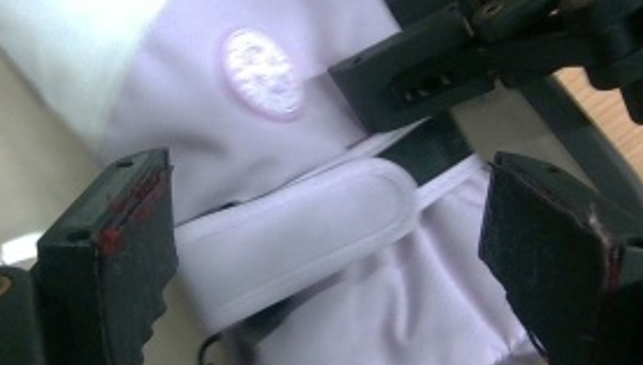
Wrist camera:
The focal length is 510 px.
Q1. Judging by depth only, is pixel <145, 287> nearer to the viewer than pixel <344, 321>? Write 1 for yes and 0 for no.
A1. 1

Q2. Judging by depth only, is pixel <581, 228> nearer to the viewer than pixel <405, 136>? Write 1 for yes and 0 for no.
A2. 1

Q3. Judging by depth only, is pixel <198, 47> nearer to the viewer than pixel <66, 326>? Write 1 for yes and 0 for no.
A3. 0

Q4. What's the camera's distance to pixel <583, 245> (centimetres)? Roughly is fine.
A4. 8cm

